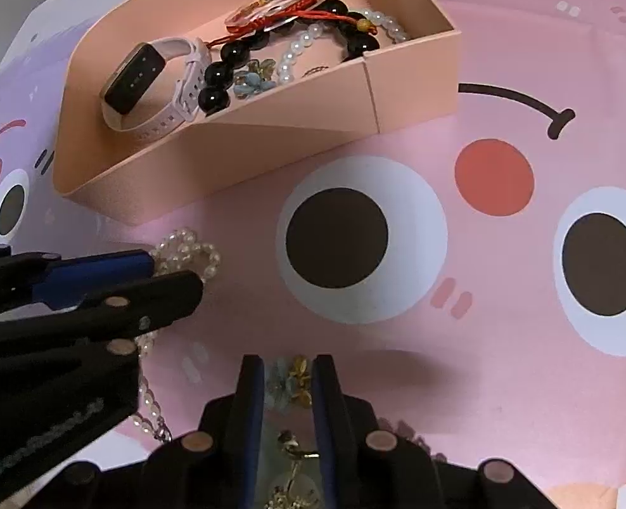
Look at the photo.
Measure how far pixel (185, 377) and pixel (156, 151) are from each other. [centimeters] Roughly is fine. Close to 9 centimeters.
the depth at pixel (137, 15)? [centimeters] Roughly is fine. I'd say 18 centimeters.
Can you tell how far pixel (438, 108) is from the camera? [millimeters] 147 millimeters.
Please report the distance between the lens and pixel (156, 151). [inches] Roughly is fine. Maybe 5 inches.
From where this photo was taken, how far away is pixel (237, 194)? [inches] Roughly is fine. It's roughly 7 inches from the lens.
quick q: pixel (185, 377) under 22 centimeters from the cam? Yes.
